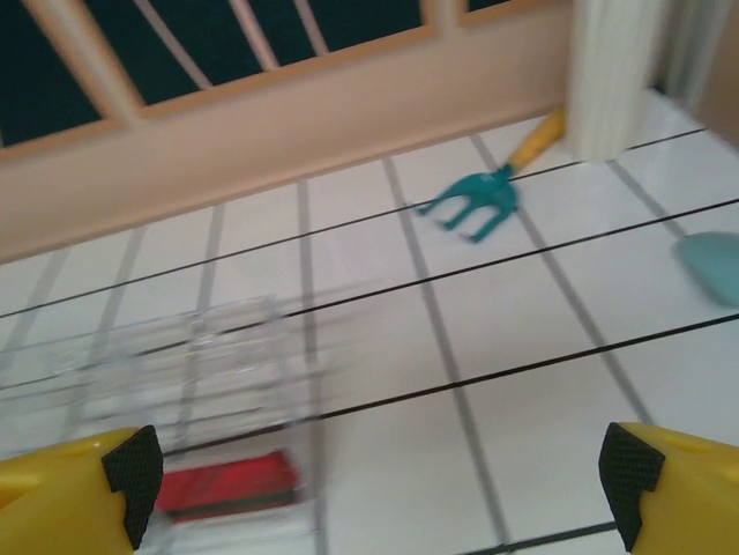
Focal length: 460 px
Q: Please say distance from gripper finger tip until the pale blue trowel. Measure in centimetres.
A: 32.9 centimeters
